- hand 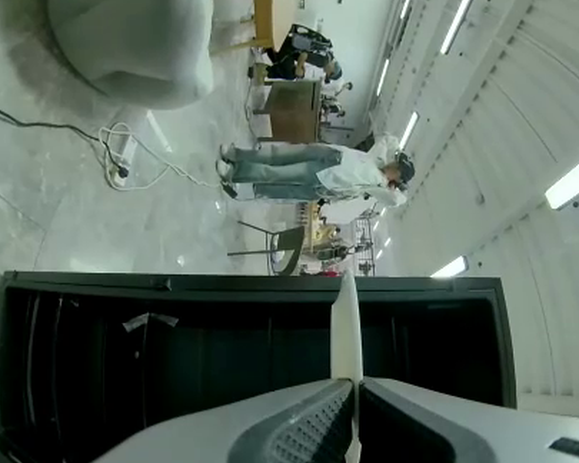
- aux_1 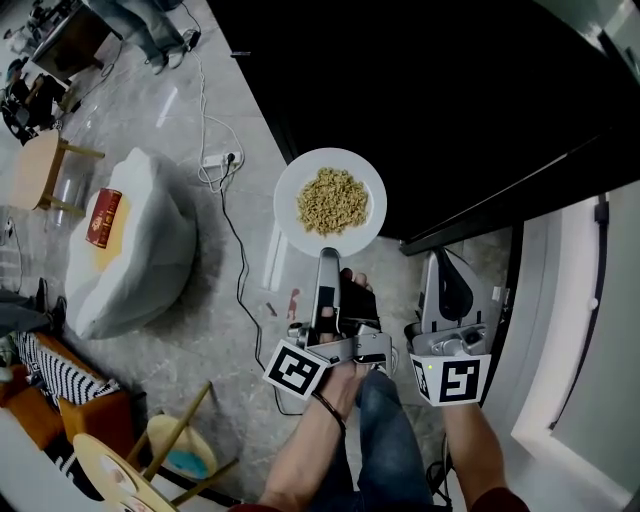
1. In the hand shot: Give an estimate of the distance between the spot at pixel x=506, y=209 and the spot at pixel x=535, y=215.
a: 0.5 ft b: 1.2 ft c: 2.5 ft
b
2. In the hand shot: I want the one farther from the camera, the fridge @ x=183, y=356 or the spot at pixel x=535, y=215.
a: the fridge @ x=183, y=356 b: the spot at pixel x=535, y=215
b
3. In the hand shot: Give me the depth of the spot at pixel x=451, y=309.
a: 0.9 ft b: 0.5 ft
a
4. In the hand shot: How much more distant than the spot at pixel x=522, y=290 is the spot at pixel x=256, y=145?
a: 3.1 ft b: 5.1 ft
b
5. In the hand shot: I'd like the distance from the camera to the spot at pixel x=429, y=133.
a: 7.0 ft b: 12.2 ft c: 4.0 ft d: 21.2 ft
b
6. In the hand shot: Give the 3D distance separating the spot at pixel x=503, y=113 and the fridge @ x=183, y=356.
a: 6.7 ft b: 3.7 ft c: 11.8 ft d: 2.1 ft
c
